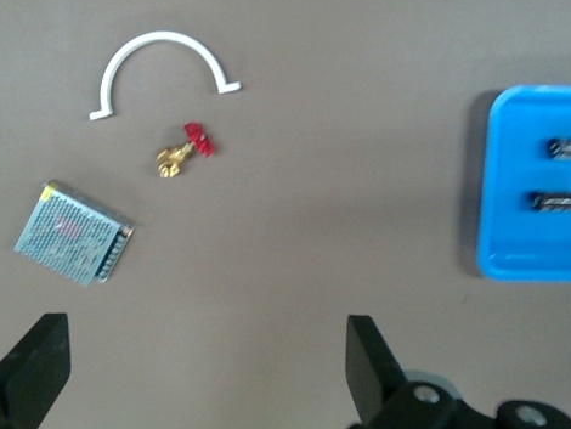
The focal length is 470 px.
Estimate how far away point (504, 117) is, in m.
0.642
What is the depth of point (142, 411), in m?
0.697
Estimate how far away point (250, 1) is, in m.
0.618
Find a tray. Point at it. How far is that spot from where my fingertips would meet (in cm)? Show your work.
Where the fingertips would meet: at (207, 341), depth ≈ 16.4 cm
Tray: at (507, 182), depth ≈ 65.4 cm
Ahead = object depth - fingertip depth = 65.4 - 16.4 = 49.0 cm
Right of the fingertips ≈ 38.8 cm
Down from the fingertips ≈ -3.5 cm
Distance = √(ahead² + right² + down²) = √(49.0² + 38.8² + (-3.5)²) = 62.6 cm
